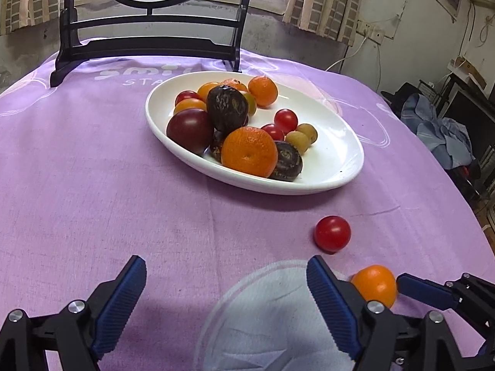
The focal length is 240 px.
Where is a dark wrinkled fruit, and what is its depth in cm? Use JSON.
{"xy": [228, 106], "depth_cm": 18.4}
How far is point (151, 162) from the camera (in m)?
0.211
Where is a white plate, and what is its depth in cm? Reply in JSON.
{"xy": [334, 160], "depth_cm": 25.3}
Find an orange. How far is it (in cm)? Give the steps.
Pixel: (249, 149)
Endpoints: (223, 143), (277, 157)
Size in the image = sqrt((277 - 223)^2 + (157 - 143)^2) = 56 px
Real size ≈ 4.2 cm
Depth = focal length * real size / size in the image = 240 * 4.2 / 56 = 18.0 cm
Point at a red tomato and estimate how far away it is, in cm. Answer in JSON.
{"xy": [332, 231], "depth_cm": 16.5}
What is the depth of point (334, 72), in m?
0.975
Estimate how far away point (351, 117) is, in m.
0.365
